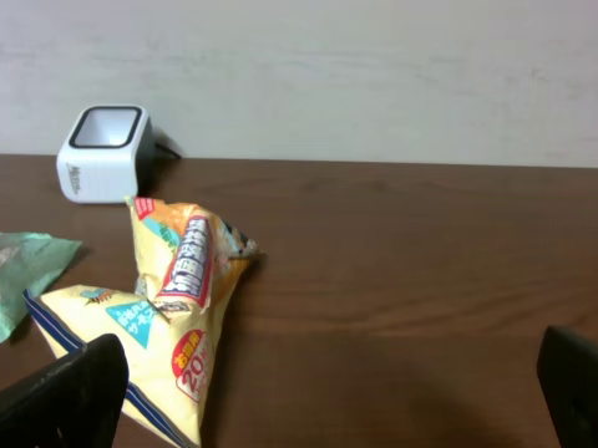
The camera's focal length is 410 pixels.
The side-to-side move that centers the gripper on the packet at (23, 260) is twenty-five centimetres left.
